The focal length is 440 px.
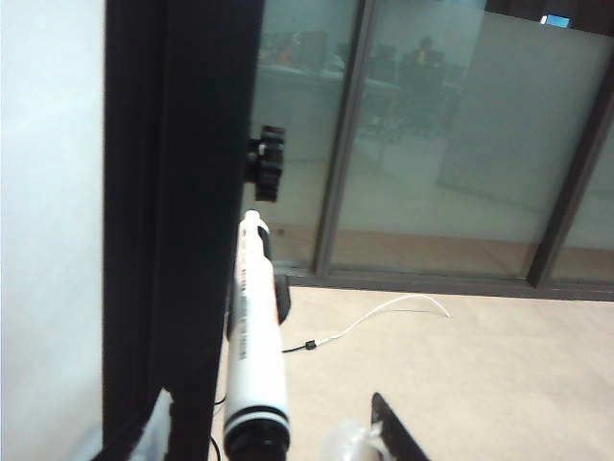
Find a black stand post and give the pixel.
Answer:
[183, 221]

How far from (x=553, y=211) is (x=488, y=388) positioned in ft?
2.693

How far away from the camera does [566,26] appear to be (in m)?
1.519

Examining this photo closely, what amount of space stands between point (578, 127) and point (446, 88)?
0.578 m

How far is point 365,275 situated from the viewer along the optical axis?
181.6cm

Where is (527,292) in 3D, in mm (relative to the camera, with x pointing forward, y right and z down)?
(1962, 961, 283)

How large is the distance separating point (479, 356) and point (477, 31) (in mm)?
1138

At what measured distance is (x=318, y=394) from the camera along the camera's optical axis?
1.316 m

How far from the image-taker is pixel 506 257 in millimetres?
1898

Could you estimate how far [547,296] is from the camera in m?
2.012

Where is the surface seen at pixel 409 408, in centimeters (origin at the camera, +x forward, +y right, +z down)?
(132.9, 29.3, 54.4)

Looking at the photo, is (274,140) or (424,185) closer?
(274,140)

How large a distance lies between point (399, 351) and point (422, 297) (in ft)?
1.405

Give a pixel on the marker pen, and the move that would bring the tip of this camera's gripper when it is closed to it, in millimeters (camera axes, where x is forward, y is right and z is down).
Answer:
[256,327], offset (28, -7, -9)

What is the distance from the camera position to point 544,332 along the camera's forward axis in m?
1.806

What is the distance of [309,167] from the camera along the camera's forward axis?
1.608m

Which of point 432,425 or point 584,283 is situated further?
point 584,283

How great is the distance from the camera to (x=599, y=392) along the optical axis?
1551 millimetres

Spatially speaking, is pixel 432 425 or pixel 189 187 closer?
pixel 189 187
